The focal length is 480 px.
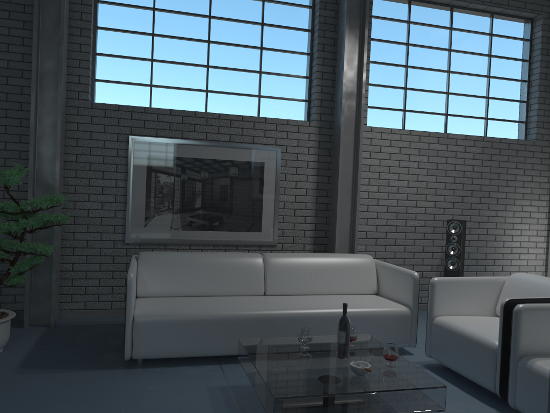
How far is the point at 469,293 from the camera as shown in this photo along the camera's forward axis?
3624 millimetres

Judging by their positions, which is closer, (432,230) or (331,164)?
(331,164)

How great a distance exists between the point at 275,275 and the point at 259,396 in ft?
5.47

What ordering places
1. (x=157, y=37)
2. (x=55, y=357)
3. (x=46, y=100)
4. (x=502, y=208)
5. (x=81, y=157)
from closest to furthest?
(x=55, y=357) < (x=46, y=100) < (x=81, y=157) < (x=157, y=37) < (x=502, y=208)

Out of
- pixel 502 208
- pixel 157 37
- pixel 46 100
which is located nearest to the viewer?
pixel 46 100

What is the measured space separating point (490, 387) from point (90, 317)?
11.2ft

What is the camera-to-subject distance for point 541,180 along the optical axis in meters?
5.72

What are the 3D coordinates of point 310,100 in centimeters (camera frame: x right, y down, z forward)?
(38, -113, 509)

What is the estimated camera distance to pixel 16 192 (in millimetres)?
4265

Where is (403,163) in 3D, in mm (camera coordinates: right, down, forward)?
(1409, -470, 5239)

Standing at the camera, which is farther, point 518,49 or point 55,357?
point 518,49

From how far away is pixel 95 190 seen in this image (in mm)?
4436

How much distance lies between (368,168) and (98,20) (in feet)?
10.1

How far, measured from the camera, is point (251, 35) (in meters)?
4.96

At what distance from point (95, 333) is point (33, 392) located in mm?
1190

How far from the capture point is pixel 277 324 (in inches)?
137

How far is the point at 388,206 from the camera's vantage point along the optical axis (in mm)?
5210

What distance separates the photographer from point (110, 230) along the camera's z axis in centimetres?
448

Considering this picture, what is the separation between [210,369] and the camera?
3301 millimetres

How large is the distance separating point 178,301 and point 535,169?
4.51 meters

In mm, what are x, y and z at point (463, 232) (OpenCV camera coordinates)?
(1948, 264, 4928)

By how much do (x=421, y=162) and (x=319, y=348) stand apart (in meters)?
3.06

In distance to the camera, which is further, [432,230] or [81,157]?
[432,230]
